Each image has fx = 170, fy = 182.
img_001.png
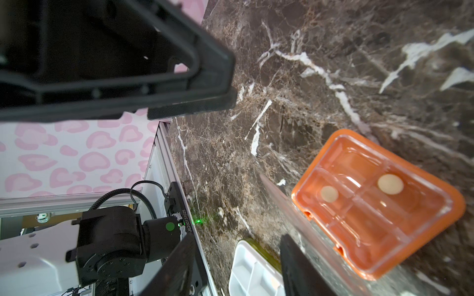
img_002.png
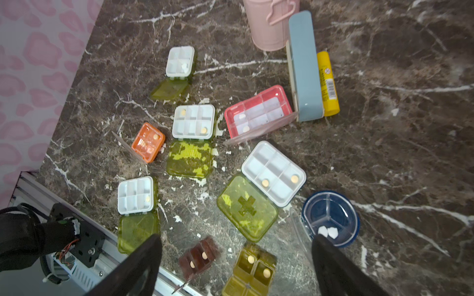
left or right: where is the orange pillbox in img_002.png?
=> Left.
